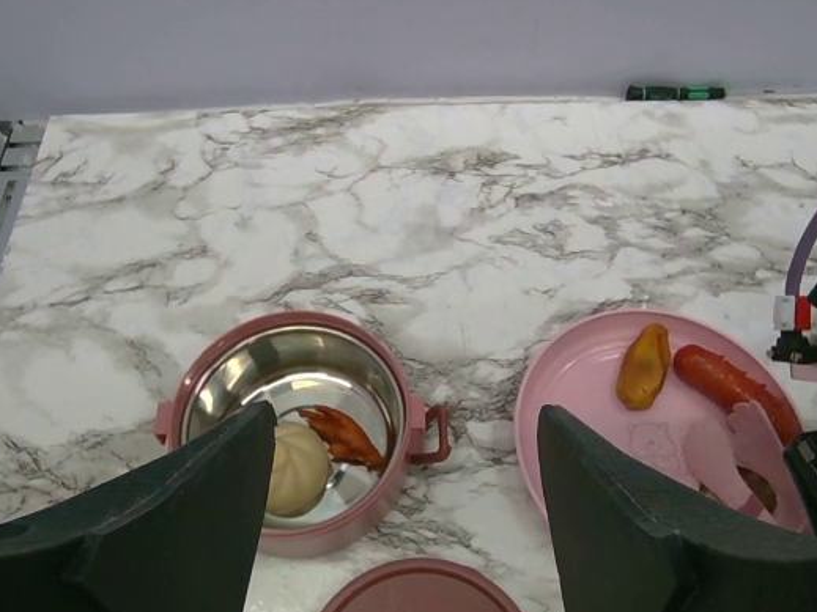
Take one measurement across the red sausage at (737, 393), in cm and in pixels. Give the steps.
True span ≈ 3.0 cm
Edge pixels: (726, 411), (750, 375)
Span in the image = √((750 − 726)² + (411 − 375)²) = 43 px
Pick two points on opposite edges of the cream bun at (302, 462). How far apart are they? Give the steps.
True span ≈ 6.0 cm
Edge pixels: (297, 516), (307, 422)
Span in the image = √((307 − 297)² + (516 − 422)²) = 95 px
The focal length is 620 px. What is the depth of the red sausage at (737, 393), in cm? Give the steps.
Depth = focal length × true span ÷ span in the image = 620 × 3.0 ÷ 43 = 43.3 cm
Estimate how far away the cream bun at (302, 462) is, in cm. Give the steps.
Depth = focal length × true span ÷ span in the image = 620 × 6.0 ÷ 95 = 39.2 cm
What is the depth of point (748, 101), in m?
0.613
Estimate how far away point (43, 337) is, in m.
0.463
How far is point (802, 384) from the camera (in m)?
0.461
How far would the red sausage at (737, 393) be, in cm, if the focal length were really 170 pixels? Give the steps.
Depth = focal length × true span ÷ span in the image = 170 × 3.0 ÷ 43 = 11.9 cm
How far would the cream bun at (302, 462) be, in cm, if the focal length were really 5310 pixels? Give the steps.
Depth = focal length × true span ÷ span in the image = 5310 × 6.0 ÷ 95 = 335.4 cm
